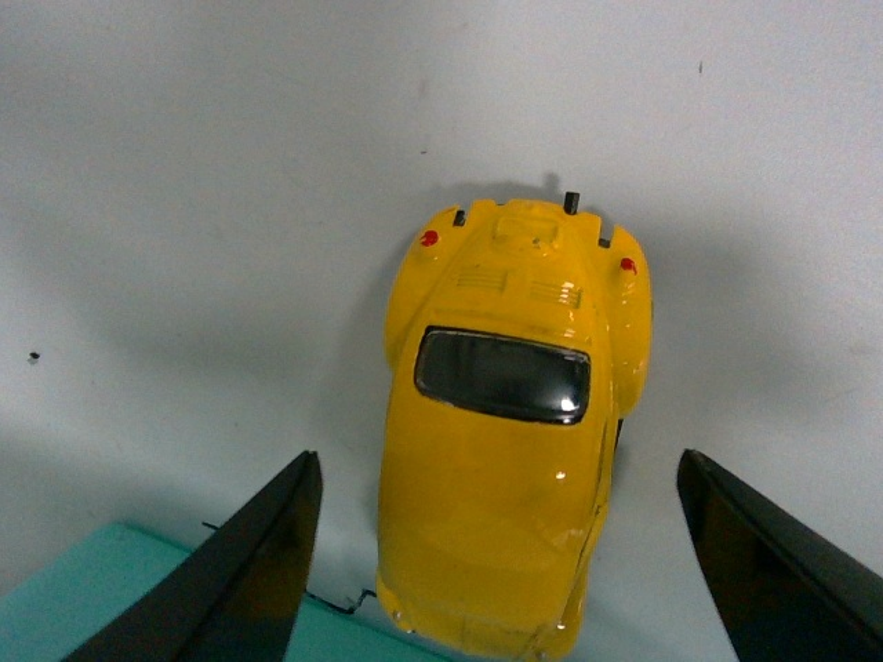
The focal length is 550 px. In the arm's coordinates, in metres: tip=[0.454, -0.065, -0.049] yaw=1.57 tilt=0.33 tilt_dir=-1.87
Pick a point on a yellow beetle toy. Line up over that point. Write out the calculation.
Yellow beetle toy: pixel (502, 442)
Where the gripper would land: (489, 454)
Offset right in the image ≈ 0.005 m
Offset up in the image ≈ 0.015 m
Image right, in the arm's axes = (cos(yaw), sin(yaw)) = (cos(1.57), sin(1.57)) = (0.001, 1.000)
Image up, in the arm's axes = (-sin(yaw), cos(yaw)) = (-1.000, 0.001)
Move = offset right × image right + offset up × image up = 0.005 × (0.001, 1.000) + 0.015 × (-1.000, 0.001) = (-0.015, 0.005) m
New position = tip + move = (0.454, -0.065) + (-0.015, 0.005) = (0.439, -0.060) m
Length of the move = √((-0.015)² + 0.005²) = 0.016 m
Lined up already (within 0.02 m)? 0.016 < 0.02, so yes
